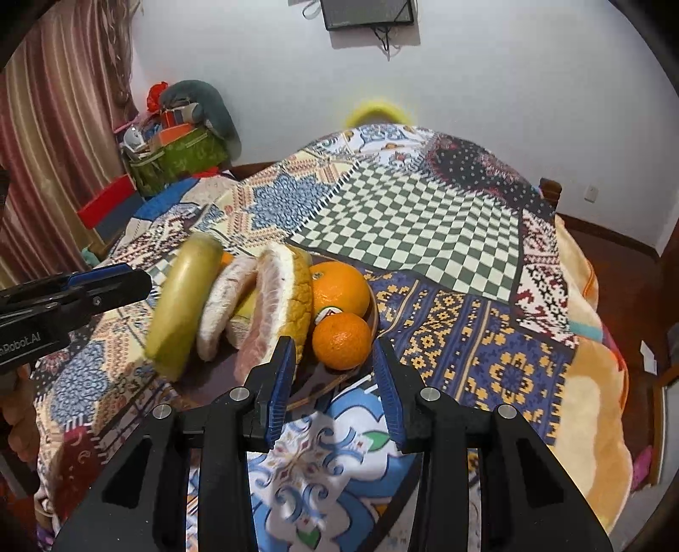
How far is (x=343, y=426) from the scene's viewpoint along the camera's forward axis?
146 millimetres

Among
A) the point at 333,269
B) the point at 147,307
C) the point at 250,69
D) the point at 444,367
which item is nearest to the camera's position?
the point at 444,367

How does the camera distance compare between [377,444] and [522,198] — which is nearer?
[377,444]

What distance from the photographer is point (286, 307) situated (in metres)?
0.159

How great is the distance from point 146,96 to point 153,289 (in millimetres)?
2090

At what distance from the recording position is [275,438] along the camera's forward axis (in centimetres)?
7.1

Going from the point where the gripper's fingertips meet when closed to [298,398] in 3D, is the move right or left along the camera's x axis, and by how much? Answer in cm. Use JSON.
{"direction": "left", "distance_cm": 2.2}

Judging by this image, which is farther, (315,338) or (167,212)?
(167,212)

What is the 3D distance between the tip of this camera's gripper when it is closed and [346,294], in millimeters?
59

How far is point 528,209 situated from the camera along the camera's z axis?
30.8 cm

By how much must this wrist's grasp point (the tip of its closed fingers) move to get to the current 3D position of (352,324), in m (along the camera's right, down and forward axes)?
(0.011, -0.011, 0.027)

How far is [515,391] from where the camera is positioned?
0.145m

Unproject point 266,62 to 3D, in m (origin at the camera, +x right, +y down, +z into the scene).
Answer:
(-0.344, -1.153, 0.994)

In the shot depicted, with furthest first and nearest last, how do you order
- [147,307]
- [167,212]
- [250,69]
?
1. [250,69]
2. [167,212]
3. [147,307]

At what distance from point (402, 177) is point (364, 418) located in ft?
1.079

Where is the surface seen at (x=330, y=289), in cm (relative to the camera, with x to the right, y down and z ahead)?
(-0.1, 0.6, 18.1)

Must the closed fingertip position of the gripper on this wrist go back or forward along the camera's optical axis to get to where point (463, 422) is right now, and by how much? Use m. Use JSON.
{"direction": "back", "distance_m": 0.067}

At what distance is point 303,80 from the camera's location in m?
1.043

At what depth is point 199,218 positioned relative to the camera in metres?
0.376

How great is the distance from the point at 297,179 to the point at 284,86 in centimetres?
111.0

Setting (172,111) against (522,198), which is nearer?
(522,198)

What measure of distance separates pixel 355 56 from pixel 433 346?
1297 millimetres

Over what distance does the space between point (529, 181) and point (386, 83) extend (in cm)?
87.2

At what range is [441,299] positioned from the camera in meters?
0.214

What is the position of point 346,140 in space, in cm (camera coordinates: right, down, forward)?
(2.6, -25.8, 43.1)

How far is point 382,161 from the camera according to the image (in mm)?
394

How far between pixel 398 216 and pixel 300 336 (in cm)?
21.8
